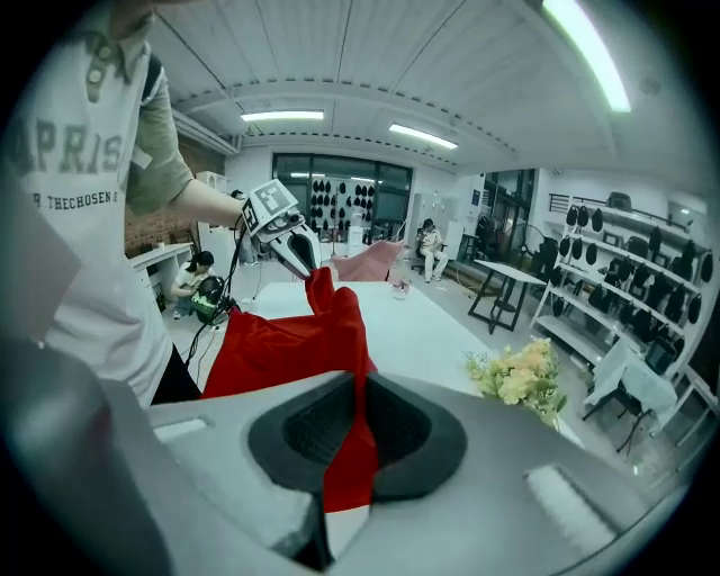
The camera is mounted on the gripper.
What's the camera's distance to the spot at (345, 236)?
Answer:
4.39 m
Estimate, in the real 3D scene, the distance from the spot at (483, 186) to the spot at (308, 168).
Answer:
5.04 m
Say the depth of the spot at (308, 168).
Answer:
3.58 m
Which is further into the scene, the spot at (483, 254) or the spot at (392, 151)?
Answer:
the spot at (483, 254)
